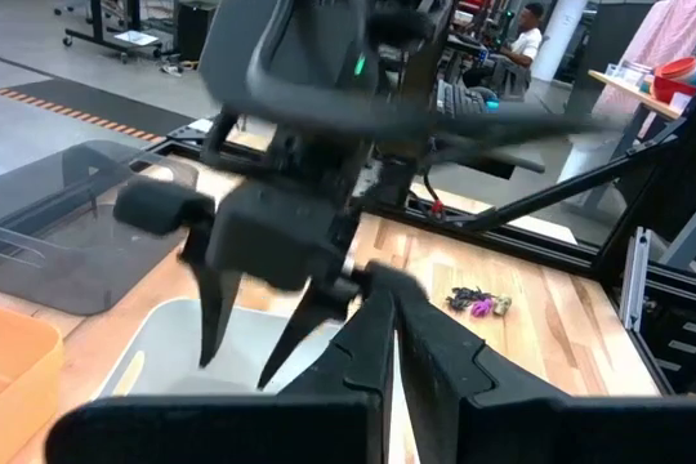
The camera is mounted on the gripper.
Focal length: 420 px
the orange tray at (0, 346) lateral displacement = left: 268 mm
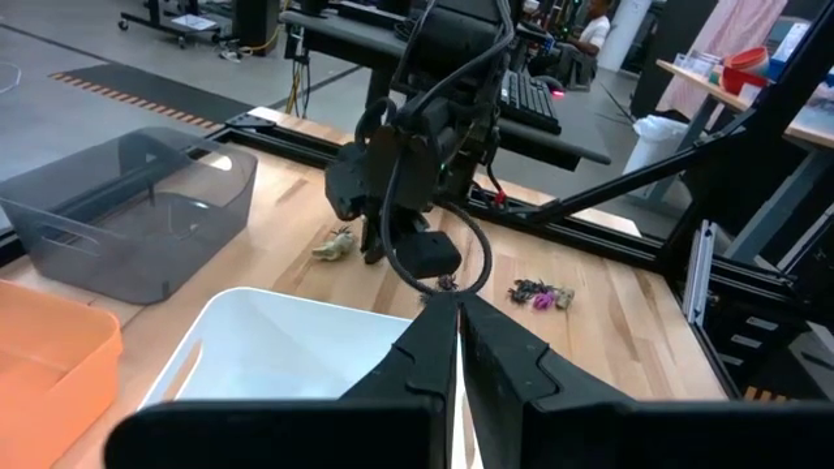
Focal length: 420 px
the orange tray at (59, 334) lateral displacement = left: 268 mm
